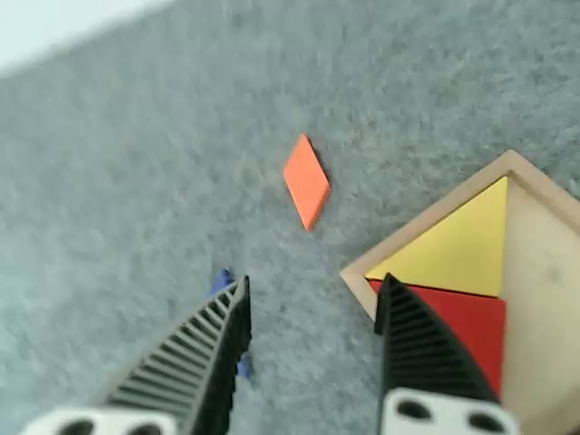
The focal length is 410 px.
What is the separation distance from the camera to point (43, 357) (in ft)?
0.949

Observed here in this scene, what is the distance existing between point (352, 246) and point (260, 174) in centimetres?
8.8

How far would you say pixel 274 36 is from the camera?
1.128 ft

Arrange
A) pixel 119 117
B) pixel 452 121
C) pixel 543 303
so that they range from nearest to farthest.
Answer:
pixel 543 303 < pixel 452 121 < pixel 119 117

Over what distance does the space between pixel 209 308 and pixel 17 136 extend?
15.61 inches

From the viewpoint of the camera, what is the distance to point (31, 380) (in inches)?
11.25

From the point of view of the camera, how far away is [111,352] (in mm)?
274

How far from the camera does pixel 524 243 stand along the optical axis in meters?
0.219

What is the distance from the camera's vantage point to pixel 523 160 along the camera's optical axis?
22.9 cm

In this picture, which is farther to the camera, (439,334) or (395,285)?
(395,285)

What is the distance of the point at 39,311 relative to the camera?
0.305 meters

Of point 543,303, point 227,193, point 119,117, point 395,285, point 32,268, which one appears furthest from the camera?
point 119,117

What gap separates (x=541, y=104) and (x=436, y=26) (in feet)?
0.312

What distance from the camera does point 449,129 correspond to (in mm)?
261

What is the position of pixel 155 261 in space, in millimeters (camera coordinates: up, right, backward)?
(-30, -95, -290)

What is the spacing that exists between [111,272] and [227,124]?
0.141 meters

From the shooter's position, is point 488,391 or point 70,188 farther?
point 70,188

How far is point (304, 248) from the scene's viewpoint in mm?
260

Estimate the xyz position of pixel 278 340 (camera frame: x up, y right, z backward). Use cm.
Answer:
(-7.2, -0.6, -24.3)

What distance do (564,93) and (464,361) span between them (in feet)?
0.754

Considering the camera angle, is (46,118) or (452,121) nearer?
(452,121)

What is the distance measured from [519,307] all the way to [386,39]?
20.7cm

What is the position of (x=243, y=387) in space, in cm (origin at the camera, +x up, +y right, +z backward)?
(-9.8, -2.7, -24.0)
